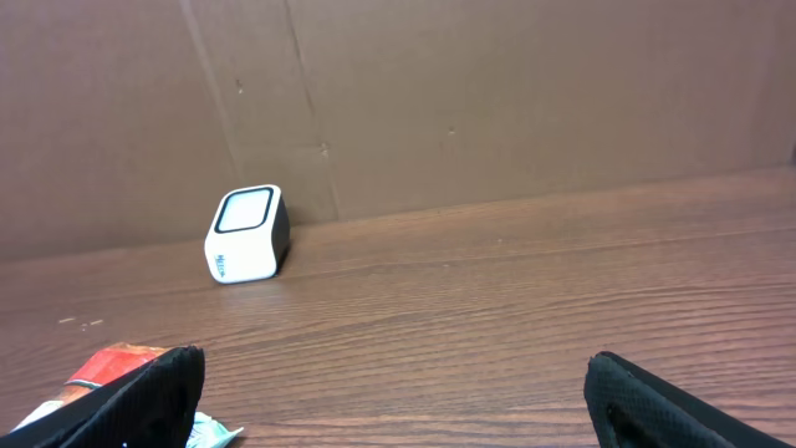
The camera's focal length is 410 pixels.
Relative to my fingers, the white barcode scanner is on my left.
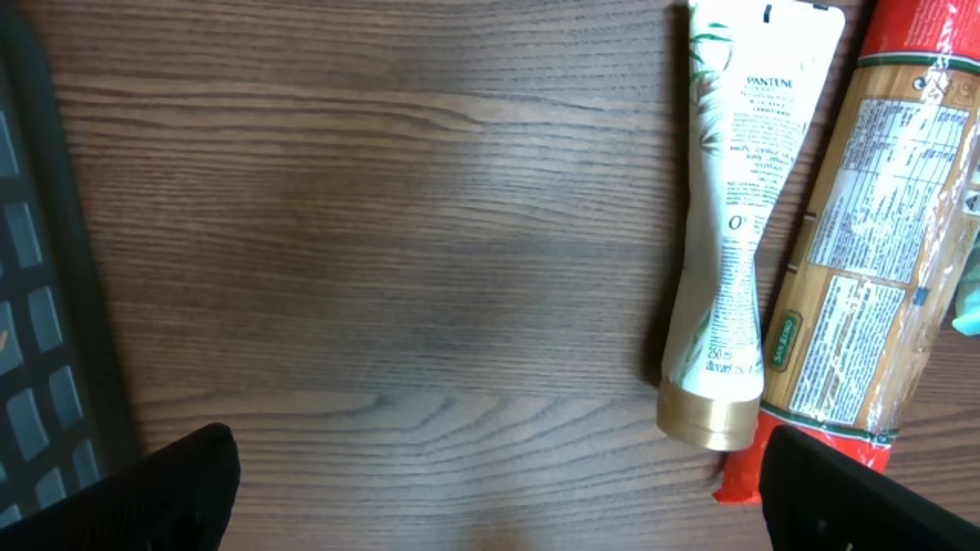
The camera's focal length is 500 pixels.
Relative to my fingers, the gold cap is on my right.
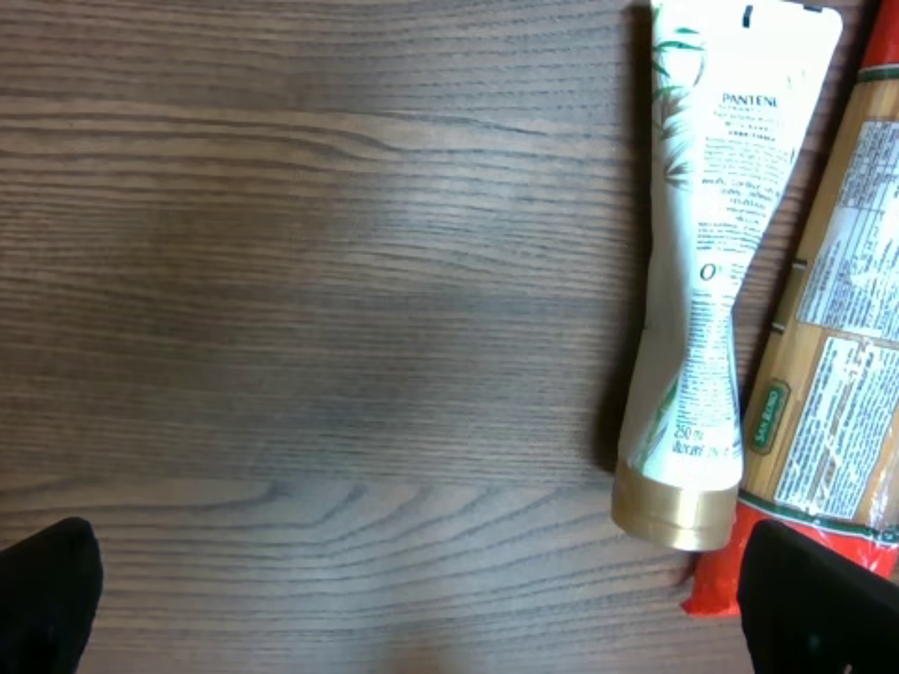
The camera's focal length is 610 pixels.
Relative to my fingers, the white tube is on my right.
